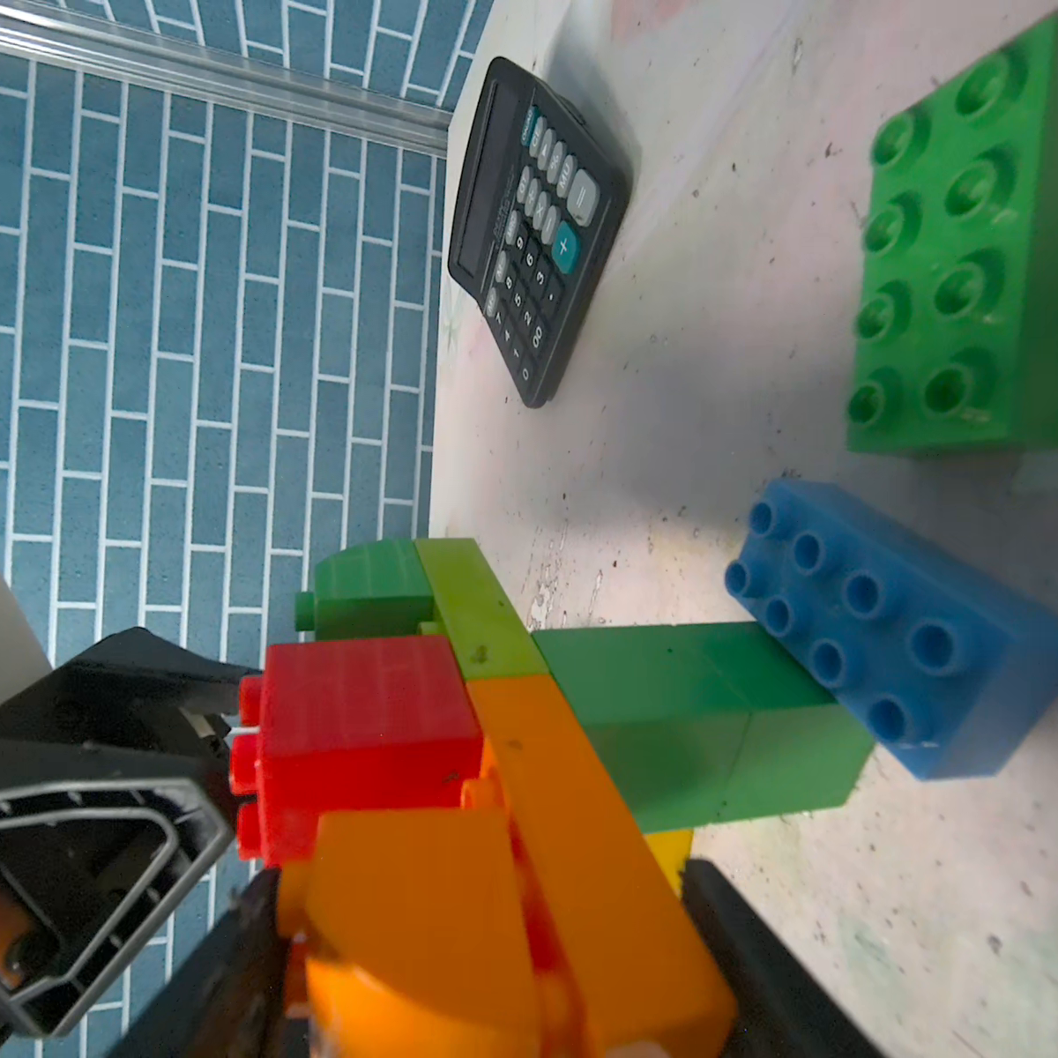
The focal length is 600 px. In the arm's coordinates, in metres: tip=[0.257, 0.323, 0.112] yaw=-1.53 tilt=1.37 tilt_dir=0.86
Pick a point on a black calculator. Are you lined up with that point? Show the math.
Black calculator: at (542, 192)
Going straight down, the gripper lands at: (953, 857)
Offset right in the image ~ -0.130 m
Offset up in the image ~ 0.270 m
Image right, in the arm's axes = (cos(yaw), sin(yaw)) = (cos(-1.53), sin(-1.53)) = (0.041, -0.999)
Image up, in the arm's axes = (-sin(yaw), cos(yaw)) = (0.999, 0.041)
Move = offset right * image right + offset up * image up = -0.130 * (0.041, -0.999) + 0.270 * (0.999, 0.041) = (0.264, 0.141) m
New position = tip + move = (0.257, 0.323) + (0.264, 0.141) = (0.521, 0.464) m
Distance to move = sqrt(0.264**2 + 0.141**2) = 0.299 m
Lined up (within 0.02 m)? 0.299 >= 0.02, so no
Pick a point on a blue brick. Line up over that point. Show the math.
Blue brick: at (942, 655)
Going straight down, the gripper lands at: (953, 857)
Offset right in the image ~ 0.019 m
Offset up in the image ~ 0.035 m
Image right, in the arm's axes = (cos(yaw), sin(yaw)) = (cos(-1.53), sin(-1.53)) = (0.041, -0.999)
Image up, in the arm's axes = (-sin(yaw), cos(yaw)) = (0.999, 0.041)
Move = offset right * image right + offset up * image up = 0.019 * (0.041, -0.999) + 0.035 * (0.999, 0.041) = (0.036, -0.018) m
New position = tip + move = (0.257, 0.323) + (0.036, -0.018) = (0.293, 0.305) m
Distance to move = sqrt(0.036**2 + (-0.018)**2) = 0.040 m
Lined up already (within 0.02 m)? 0.040 >= 0.02, so no
